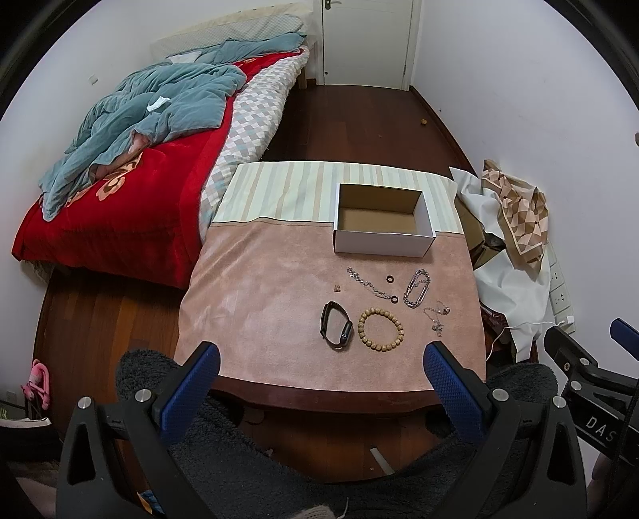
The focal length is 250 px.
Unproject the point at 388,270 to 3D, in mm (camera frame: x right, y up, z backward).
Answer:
(122, 0, -431)

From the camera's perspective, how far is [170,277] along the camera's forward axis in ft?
2.056

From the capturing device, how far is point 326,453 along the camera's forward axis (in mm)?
609

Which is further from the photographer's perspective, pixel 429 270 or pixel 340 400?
pixel 429 270

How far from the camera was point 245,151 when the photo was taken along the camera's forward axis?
610 mm

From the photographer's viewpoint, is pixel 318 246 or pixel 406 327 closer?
pixel 406 327

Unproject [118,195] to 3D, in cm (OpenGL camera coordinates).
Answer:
(-56.7, 21.0, -48.6)

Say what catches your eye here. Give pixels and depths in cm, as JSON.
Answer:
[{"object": "table", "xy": [255, 303], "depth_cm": 40.5}]

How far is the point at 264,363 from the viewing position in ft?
1.171

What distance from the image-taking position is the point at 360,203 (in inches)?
19.08

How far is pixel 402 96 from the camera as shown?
1.751 meters

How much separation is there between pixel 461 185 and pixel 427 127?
3.007ft

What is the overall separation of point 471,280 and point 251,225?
17.84 inches

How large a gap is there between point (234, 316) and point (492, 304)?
2.625ft

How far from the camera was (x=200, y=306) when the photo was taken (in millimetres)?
399

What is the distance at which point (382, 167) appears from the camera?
0.569 meters

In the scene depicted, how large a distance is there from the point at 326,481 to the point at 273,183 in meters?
0.880

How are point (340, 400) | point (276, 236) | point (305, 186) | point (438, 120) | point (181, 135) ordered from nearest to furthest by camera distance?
point (340, 400) → point (276, 236) → point (305, 186) → point (181, 135) → point (438, 120)
